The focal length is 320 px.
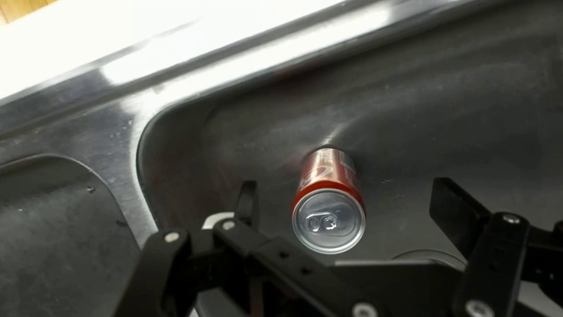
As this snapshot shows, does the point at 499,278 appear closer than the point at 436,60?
Yes

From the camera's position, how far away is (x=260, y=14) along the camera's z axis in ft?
0.586

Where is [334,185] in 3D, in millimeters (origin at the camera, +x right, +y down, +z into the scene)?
(37, 22, 238)

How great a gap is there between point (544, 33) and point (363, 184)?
20.1 centimetres

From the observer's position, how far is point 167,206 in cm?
24.6

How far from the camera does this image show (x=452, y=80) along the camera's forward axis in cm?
29.2

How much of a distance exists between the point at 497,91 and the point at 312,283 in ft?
0.964

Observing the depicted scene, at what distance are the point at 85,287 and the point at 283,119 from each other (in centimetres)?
35.6

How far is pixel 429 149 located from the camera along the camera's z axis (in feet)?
1.033

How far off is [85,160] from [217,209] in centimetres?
13.1

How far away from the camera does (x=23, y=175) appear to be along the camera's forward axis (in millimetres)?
381

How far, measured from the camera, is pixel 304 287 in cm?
7.8

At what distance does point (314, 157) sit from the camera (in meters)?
0.312

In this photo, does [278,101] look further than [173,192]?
Yes

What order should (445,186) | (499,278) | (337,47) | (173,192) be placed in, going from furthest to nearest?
(173,192), (337,47), (445,186), (499,278)

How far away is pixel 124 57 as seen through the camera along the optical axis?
197 mm

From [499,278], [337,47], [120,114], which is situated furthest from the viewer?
[120,114]

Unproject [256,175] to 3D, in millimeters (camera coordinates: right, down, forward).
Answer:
(-30, 22, 345)

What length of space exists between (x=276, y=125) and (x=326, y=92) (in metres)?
0.059

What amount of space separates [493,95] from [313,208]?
0.654 feet

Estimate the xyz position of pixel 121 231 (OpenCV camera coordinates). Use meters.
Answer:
(-0.200, 0.094, 0.395)

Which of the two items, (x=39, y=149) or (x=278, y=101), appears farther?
(x=278, y=101)

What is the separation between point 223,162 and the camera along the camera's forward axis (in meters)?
0.336
